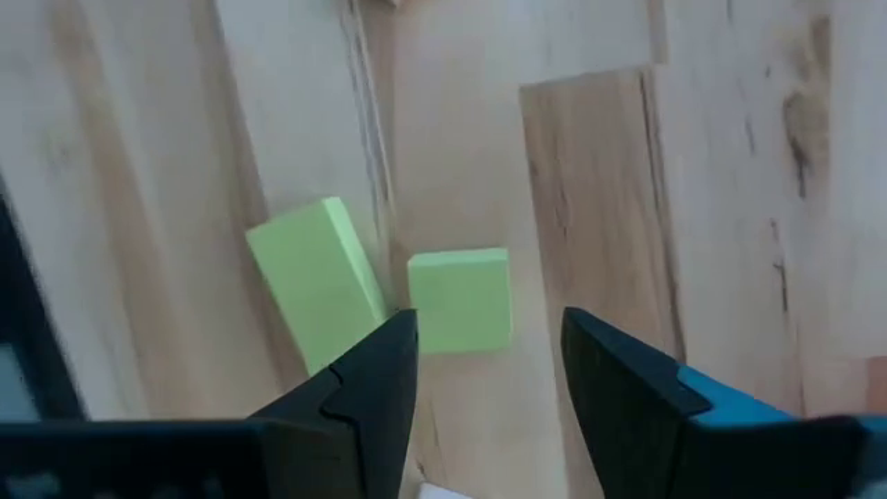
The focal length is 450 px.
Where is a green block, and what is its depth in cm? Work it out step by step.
Location: (309, 255)
Endpoints: (277, 303), (368, 261)
Size in the image = √((368 - 277)² + (303 - 261)²) = 100 px
True size ≈ 3.3 cm
Distance from the camera = focal length × true size / size in the image = 450 × 3.3 / 100 = 14.8 cm
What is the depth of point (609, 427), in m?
0.080
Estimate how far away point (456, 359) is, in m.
0.156
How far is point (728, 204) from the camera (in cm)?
13.7
